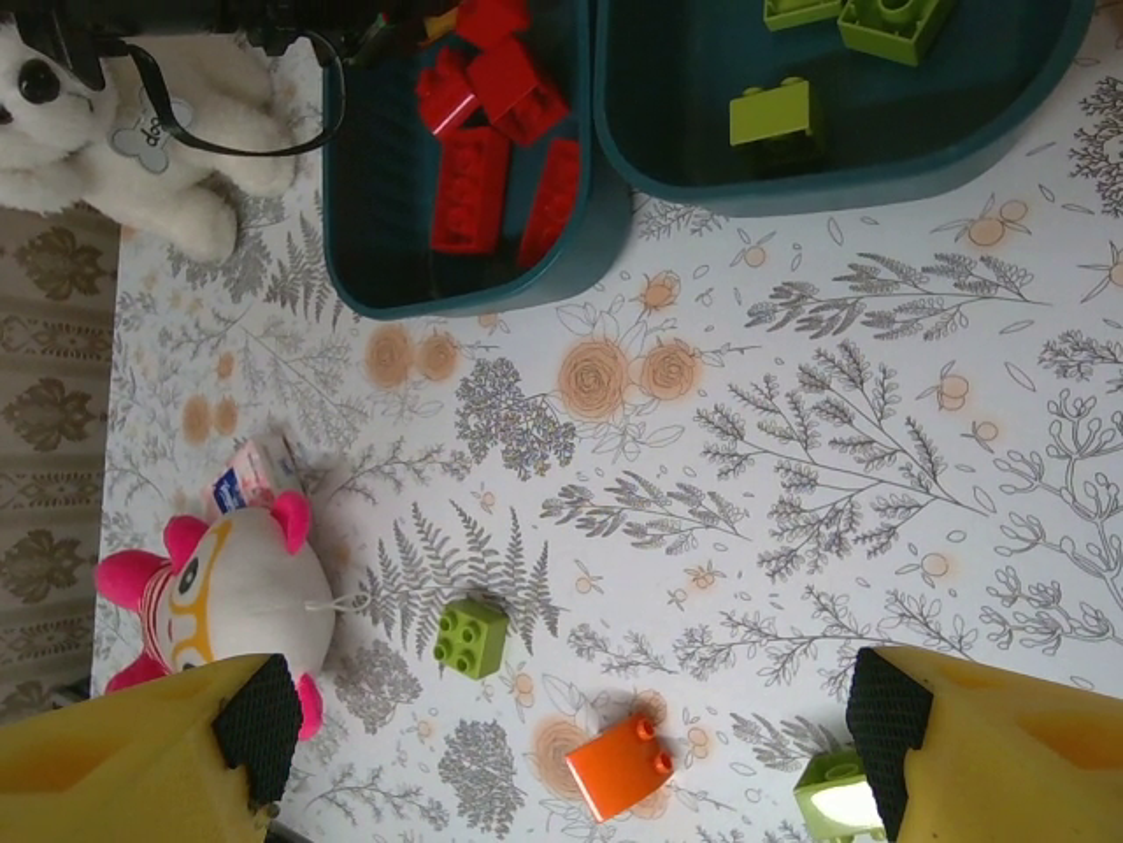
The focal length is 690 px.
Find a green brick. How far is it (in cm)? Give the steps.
Position in the image: (471, 634)
Endpoints: (463, 674), (477, 598)
Apparent size = √((477 - 463)² + (674 - 598)²) = 77 px
Actual size ≈ 4.0 cm
Distance from the camera = focal length · actual size / apparent size = 690 · 4.0 / 77 = 35.8 cm
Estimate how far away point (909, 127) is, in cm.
27.2
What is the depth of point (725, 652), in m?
0.308
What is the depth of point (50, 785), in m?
0.066
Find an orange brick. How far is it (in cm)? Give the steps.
Position in the image: (618, 766)
Endpoints: (581, 790), (663, 741)
Apparent size = √((663 - 581)² + (790 - 741)²) = 96 px
Actual size ≈ 4.4 cm
Distance from the camera = focal length · actual size / apparent size = 690 · 4.4 / 96 = 31.6 cm
